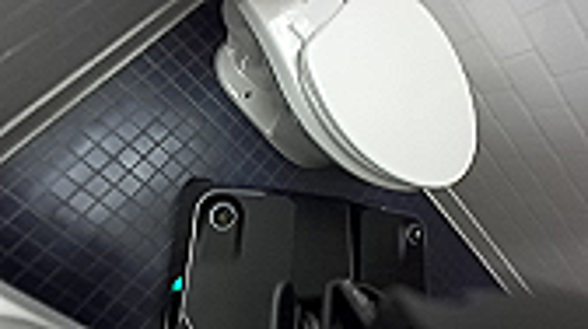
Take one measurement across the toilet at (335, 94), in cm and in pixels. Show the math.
Real size ≈ 64.9 cm
Opposite edges: (229, 94), (467, 94)
Apparent size = 467 − 229 = 238 px
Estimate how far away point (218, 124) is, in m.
0.968
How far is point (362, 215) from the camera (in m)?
0.828
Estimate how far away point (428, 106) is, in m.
0.649
